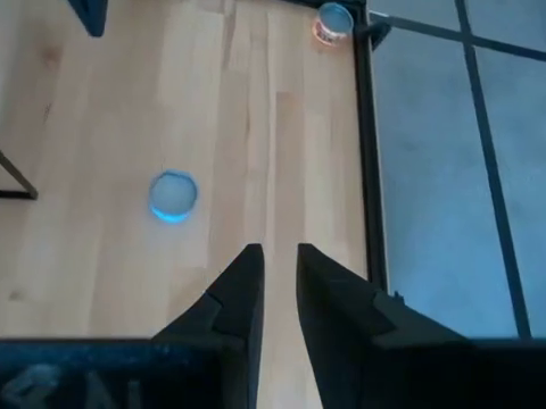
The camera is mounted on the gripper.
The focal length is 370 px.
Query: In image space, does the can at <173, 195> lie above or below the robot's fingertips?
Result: above
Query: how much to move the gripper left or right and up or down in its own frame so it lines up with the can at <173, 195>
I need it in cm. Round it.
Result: left by 10, down by 11
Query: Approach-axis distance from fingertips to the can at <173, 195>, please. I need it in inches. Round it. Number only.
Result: 14
